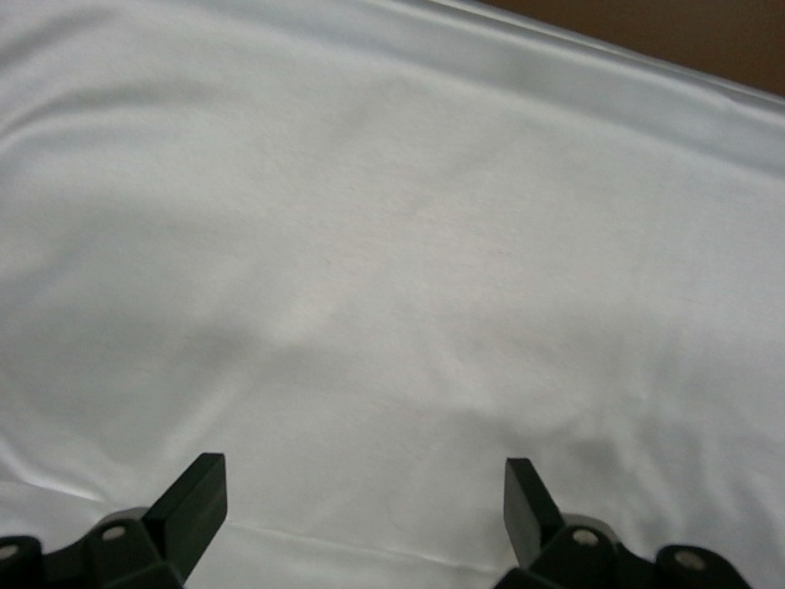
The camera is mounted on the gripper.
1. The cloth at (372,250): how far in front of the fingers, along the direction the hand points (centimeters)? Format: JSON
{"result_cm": 14.0}
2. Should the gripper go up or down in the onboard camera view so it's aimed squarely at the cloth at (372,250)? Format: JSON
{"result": "up"}
